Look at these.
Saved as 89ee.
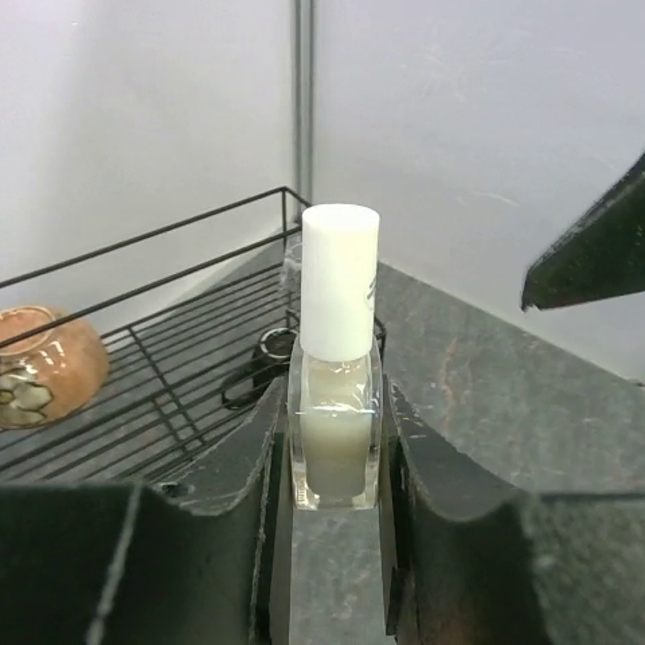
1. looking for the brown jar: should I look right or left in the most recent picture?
Left
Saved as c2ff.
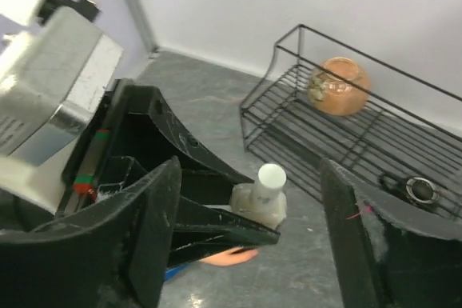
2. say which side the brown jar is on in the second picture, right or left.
Right
